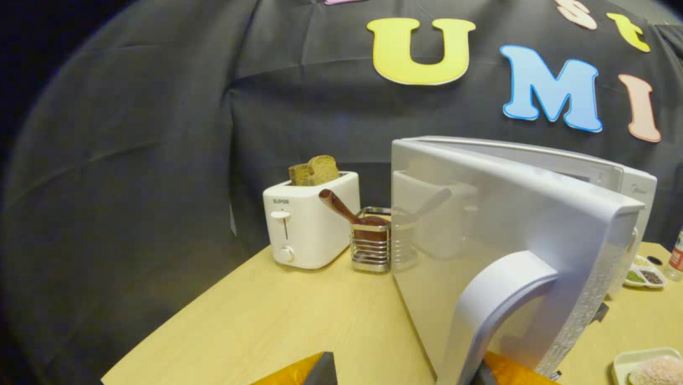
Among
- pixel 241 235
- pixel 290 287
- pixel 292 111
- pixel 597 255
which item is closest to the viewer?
pixel 597 255

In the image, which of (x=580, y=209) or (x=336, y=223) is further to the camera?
(x=336, y=223)

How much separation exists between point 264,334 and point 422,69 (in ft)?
2.811

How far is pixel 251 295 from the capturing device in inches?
17.14

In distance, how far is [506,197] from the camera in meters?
0.120

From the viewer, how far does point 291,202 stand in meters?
0.476

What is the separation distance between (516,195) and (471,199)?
0.157 ft

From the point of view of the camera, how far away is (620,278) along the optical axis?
253 millimetres

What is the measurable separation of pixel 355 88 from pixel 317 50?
22.6cm

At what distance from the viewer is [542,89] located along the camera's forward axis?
619 millimetres

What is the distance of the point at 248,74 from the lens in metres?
0.848

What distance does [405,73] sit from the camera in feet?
2.442

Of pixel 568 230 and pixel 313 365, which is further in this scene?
pixel 313 365

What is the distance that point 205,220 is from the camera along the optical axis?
0.801 meters

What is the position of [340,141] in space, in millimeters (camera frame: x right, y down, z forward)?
(-7, -183, 824)

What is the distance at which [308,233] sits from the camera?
0.488 m

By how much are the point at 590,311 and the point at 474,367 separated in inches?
2.53

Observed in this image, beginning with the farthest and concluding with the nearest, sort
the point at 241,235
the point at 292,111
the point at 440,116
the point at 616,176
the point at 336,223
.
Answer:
the point at 241,235 → the point at 292,111 → the point at 440,116 → the point at 336,223 → the point at 616,176

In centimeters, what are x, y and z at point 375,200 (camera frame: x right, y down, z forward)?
(10.6, 2.8, 82.9)

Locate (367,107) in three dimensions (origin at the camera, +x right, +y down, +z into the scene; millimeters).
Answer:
(68, -300, 788)

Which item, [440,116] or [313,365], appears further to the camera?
[440,116]

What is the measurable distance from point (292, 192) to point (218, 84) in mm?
645

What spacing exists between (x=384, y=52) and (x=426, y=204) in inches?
28.90
